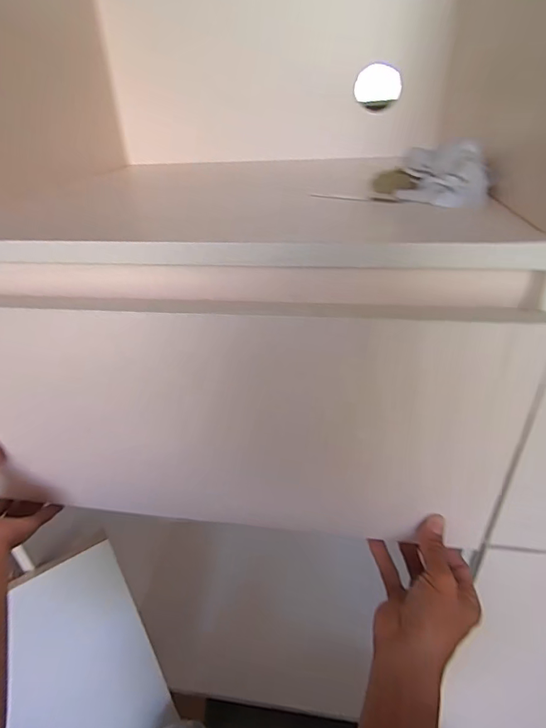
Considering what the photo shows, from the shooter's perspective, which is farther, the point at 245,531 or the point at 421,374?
the point at 245,531

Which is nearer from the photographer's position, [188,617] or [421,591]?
[421,591]

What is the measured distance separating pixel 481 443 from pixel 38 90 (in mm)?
743

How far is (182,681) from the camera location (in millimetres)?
844

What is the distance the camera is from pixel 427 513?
16.31 inches

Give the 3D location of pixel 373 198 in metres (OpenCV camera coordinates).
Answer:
(0.111, -0.183, 0.468)

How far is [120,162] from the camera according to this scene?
0.783m

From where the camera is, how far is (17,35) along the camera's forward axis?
56.2cm

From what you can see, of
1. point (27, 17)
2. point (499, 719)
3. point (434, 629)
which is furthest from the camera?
point (499, 719)

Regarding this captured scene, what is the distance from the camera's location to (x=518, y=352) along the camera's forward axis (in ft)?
1.049

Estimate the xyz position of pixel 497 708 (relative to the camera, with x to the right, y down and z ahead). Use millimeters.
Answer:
(407, 623, 766)

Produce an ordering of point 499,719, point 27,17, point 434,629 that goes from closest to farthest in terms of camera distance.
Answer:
point 434,629, point 27,17, point 499,719

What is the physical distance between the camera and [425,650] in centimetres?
33.8

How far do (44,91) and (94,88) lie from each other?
0.324 feet

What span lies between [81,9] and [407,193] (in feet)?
1.920

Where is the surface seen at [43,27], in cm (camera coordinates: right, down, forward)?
(-32.0, -46.9, 58.9)

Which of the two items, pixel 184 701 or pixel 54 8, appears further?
pixel 184 701

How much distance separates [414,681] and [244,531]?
62.8cm

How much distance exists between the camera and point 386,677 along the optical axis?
0.345 m

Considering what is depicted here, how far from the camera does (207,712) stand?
31.82 inches

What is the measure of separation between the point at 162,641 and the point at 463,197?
3.152 ft

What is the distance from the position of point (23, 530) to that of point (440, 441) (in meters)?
0.424

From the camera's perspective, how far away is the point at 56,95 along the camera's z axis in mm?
643
